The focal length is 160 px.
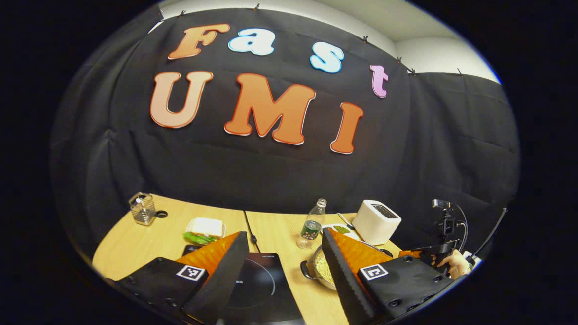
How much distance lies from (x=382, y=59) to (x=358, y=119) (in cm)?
57.1

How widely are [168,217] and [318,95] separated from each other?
85.0 cm

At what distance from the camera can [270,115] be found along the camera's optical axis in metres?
0.62

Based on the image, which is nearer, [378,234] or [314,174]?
[378,234]

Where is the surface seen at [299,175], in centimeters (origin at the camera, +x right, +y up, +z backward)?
(4.8, -6.9, -74.5)

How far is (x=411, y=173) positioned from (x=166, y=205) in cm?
132.9

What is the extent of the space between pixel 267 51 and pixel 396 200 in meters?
1.21

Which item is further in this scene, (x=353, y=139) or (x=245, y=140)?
(x=353, y=139)

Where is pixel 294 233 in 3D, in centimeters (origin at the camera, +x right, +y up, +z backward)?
(2.3, -31.4, -56.3)

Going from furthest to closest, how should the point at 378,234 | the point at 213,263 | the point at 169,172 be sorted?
1. the point at 169,172
2. the point at 378,234
3. the point at 213,263

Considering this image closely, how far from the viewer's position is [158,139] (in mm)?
529

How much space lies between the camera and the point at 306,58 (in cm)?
58.8

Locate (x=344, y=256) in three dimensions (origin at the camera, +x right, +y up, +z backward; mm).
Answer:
(41, -76, -89)

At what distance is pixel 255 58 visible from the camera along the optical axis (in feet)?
1.77

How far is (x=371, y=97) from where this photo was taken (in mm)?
729

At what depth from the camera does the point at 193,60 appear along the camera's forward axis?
0.47 m

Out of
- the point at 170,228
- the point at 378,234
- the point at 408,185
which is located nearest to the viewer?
the point at 170,228

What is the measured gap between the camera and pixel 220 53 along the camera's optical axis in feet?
1.62

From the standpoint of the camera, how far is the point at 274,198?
2.459 feet

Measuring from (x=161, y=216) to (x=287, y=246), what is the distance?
48.1 cm

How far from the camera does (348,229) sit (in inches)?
24.14

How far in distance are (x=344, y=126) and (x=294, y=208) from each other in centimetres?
54.1

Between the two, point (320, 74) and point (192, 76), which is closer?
point (192, 76)
